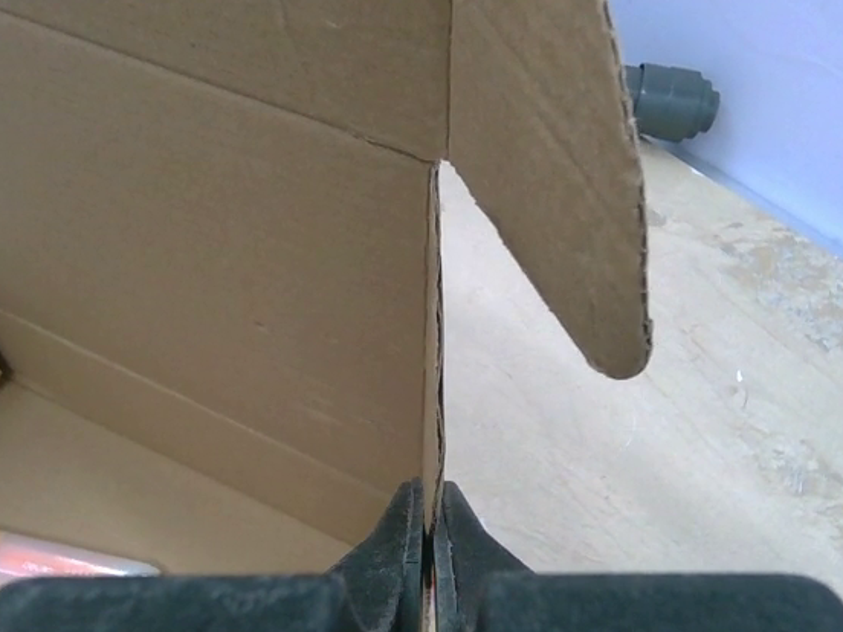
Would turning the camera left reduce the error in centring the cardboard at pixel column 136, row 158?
yes

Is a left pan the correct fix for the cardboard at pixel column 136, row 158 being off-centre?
yes

